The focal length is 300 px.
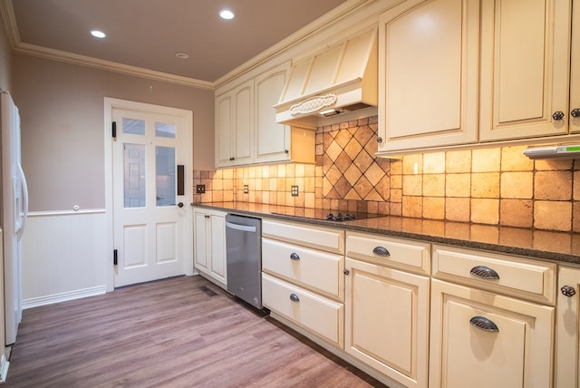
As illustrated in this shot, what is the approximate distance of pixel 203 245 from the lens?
3600mm

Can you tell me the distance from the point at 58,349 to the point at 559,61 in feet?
11.1

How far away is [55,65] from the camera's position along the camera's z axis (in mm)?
2990

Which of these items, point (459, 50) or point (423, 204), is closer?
point (459, 50)

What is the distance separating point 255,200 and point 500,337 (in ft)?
9.77

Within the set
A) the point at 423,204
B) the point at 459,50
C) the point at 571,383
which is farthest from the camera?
the point at 423,204

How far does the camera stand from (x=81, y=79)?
10.2 ft

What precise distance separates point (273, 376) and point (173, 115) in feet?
10.3

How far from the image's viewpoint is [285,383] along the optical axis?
1.76 metres

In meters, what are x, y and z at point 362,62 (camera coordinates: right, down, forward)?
(0.47, -0.87, 1.97)

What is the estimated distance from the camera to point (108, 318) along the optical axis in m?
2.64

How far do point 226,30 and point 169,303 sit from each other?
2.60 metres

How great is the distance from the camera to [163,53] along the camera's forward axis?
3.01 m

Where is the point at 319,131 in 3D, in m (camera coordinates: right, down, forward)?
(0.29, -0.60, 2.90)

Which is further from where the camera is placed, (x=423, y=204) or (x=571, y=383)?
(x=423, y=204)

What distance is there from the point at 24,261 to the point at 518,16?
416cm

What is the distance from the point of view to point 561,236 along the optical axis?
1.40 metres

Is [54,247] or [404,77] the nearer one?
[404,77]

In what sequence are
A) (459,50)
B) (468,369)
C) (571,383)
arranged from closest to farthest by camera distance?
(571,383), (468,369), (459,50)

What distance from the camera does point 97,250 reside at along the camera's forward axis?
323cm

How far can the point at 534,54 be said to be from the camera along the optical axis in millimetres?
1343

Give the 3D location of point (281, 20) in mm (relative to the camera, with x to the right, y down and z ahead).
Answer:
(-69, -1396, 2404)

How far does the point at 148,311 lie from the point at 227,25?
2.63 metres
